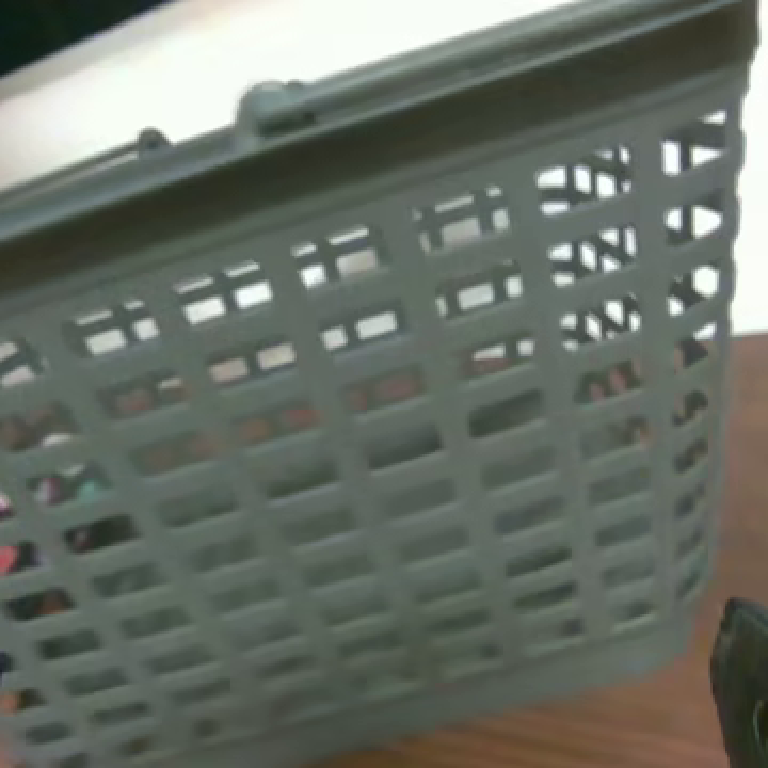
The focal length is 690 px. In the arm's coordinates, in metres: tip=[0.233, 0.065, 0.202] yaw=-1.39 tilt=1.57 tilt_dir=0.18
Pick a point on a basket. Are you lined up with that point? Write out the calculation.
Basket: pixel (250, 402)
Where the gripper would land if lowered vertically: below the picture
Offset right in the picture: about -0.040 m
Offset up in the picture: about 0.119 m
Picture right, in the arm's axes = (cos(yaw), sin(yaw)) = (cos(-1.39), sin(-1.39)) = (0.180, -0.984)
Picture up, in the arm's axes = (-sin(yaw), cos(yaw)) = (0.984, 0.180)
Move = offset right * picture right + offset up * picture up = -0.040 * (0.180, -0.984) + 0.119 * (0.984, 0.180) = (0.110, 0.061) m
Target = tip + move = (0.233, 0.065) + (0.110, 0.061) = (0.343, 0.126) m
Distance to move = sqrt(0.110^2 + 0.061^2) = 0.126 m
Lined up (within 0.02 m)? 0.126 >= 0.02, so no
